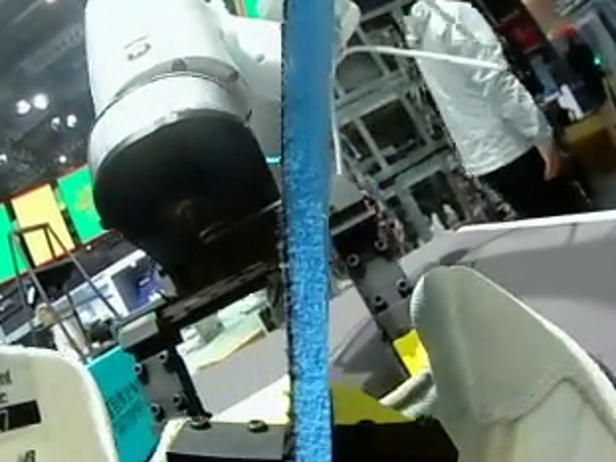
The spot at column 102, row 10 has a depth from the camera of 0.25m.
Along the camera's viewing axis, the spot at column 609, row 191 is 2.38m out.
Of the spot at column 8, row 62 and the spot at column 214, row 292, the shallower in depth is the spot at column 214, row 292.
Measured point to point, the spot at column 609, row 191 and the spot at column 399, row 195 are 1.59m apart.
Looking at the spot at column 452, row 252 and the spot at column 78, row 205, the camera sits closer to the spot at column 452, row 252.
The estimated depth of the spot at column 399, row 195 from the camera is 2.31m.
